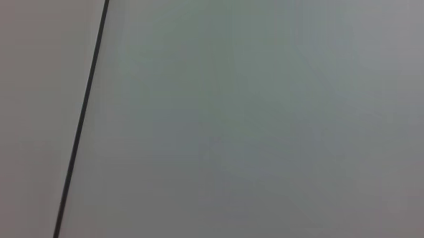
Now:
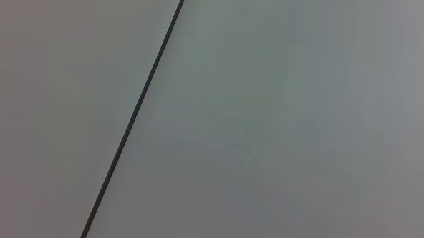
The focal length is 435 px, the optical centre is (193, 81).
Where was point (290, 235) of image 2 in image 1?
[257, 224]
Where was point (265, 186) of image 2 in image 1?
[224, 182]
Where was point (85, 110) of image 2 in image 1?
[21, 147]
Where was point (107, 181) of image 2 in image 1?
[60, 215]
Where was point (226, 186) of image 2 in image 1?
[185, 190]
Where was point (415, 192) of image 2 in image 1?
[368, 153]
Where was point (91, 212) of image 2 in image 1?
out of view
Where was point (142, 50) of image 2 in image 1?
[71, 71]
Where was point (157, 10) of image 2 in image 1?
[79, 26]
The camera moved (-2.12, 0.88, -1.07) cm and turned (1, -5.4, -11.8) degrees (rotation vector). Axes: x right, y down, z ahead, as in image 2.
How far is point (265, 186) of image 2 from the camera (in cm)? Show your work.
In image 1: (224, 182)
Lens distortion: small
Corrected for the turn = (224, 182) rotated by (-1, 5.4, 11.8) degrees = (243, 199)
Disparity in x = 243 - 265 = -22 px
Pixels from centre = 243 - 193 = 50 px
Depth = (focal length * move right - pixels from centre * move ahead) / disparity = (435 * (-2.12) - 50 * (-1.07)) / (-22) = (-922.2 - (-53.5)) / (-22) = -868.7 / (-22) = 39.5 cm
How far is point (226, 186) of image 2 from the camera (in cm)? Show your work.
In image 1: (185, 190)
Lens distortion: small
Corrected for the turn = (185, 190) rotated by (-1, 5.4, 11.8) degrees = (203, 198)
Disparity in x = 203 - 226 = -23 px
Pixels from centre = 203 - 193 = 10 px
Depth = (focal length * move right - pixels from centre * move ahead) / disparity = (435 * (-2.12) - 10 * (-1.07)) / (-23) = (-922.2 - (-10.7)) / (-23) = -911.5 / (-23) = 39.6 cm
